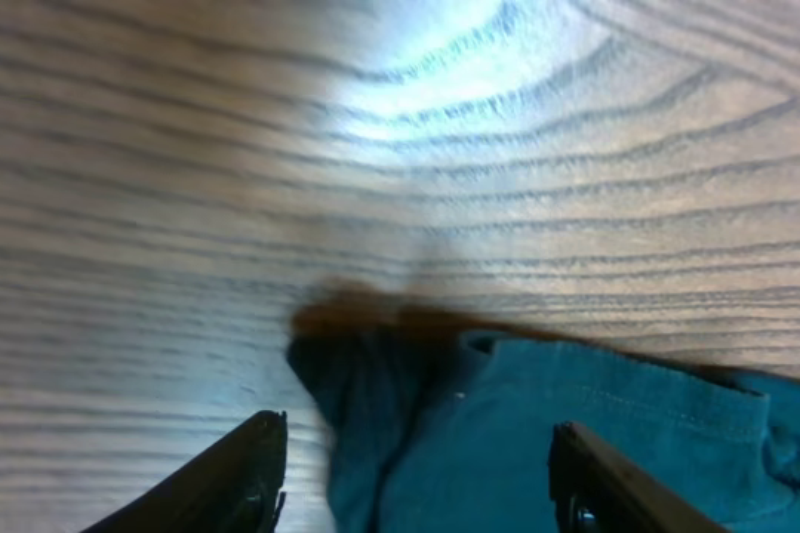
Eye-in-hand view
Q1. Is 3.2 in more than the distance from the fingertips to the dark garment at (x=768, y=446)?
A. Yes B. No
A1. B

